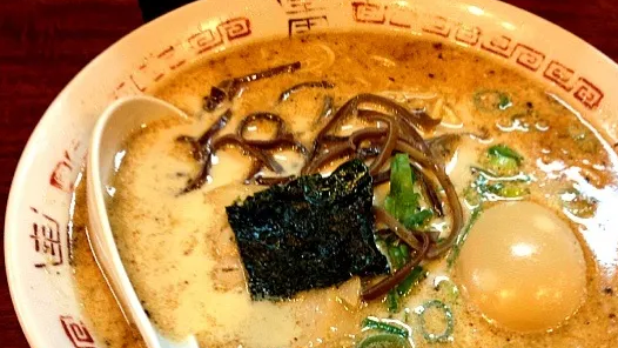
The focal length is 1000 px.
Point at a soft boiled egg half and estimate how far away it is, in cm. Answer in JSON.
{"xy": [523, 267], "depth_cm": 32.3}
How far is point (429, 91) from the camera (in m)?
0.39
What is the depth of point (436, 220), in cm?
35.0
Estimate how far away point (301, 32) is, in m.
0.40
